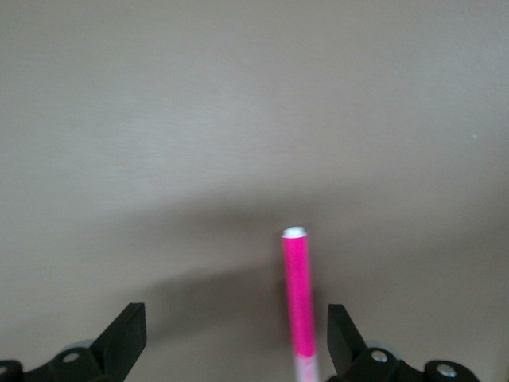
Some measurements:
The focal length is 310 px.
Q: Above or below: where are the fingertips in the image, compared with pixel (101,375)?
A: The fingertips appear above pixel (101,375) in the image.
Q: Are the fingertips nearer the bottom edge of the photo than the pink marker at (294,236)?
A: Yes.
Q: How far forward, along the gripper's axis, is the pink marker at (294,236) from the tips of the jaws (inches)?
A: Along where the gripper points, the separation between its tips and the pink marker at (294,236) is 2.0 in.
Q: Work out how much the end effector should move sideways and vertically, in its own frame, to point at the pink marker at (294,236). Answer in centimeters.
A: The in-plane displacement from the gripper axis to the pink marker at (294,236) amounts to 3.6 cm to the right and 2.9 cm up.
